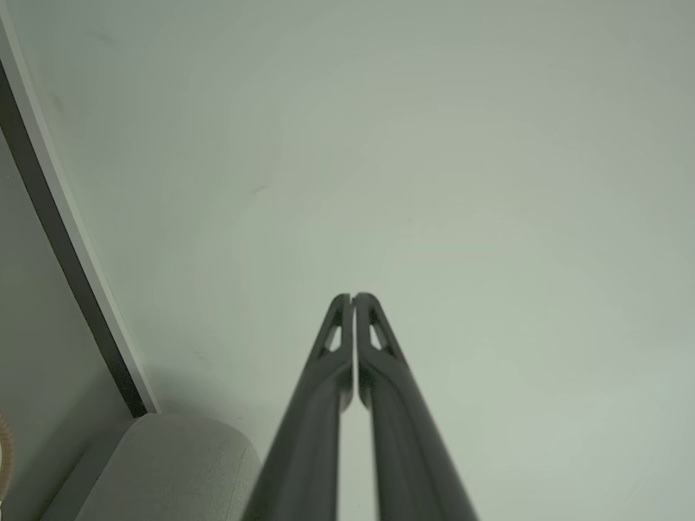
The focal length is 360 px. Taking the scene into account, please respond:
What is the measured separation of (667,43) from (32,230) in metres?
0.979

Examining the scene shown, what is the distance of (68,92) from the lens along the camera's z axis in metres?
0.492

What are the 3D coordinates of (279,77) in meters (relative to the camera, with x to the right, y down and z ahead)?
(-0.092, -0.250, 0.486)

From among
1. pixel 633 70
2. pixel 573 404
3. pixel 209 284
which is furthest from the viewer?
pixel 573 404

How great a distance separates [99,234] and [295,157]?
369 mm

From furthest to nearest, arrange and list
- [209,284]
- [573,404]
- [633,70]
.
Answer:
[573,404], [209,284], [633,70]

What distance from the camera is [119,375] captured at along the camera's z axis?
747mm

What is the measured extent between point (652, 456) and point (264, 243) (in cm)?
110.0

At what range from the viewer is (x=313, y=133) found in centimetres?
52.0

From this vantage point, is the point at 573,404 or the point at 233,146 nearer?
the point at 233,146

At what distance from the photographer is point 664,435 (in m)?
0.815

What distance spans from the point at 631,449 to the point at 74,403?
1.271 m

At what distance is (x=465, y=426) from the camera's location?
822 mm

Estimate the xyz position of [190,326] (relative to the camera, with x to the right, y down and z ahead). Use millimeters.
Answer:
(-312, 132, 692)

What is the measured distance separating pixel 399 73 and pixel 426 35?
2.18 inches

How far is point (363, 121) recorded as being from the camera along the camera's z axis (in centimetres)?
51.3

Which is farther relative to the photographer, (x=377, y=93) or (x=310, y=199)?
(x=310, y=199)

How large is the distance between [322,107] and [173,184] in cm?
26.2

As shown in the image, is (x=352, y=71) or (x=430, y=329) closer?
(x=352, y=71)

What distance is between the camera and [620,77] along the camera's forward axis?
18.97 inches

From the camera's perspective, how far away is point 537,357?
71.8cm

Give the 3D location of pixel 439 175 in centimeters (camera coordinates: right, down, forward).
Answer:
(14.1, -13.1, 55.0)

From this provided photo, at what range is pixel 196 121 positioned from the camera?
51.1 centimetres
